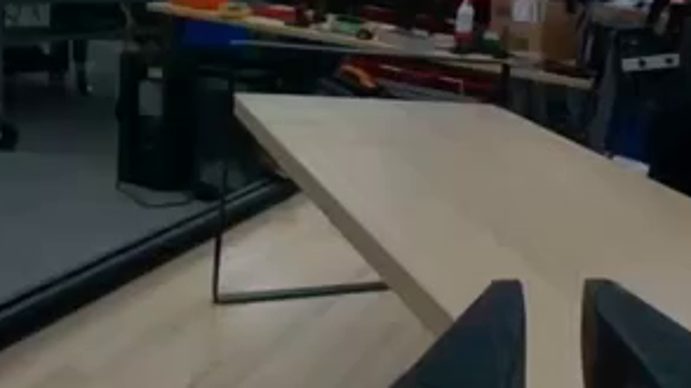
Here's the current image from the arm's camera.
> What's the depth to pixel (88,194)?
314 cm.
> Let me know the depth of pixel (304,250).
64 cm.
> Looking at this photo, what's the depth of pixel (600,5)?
254 cm.
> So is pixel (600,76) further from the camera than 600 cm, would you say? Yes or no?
No.
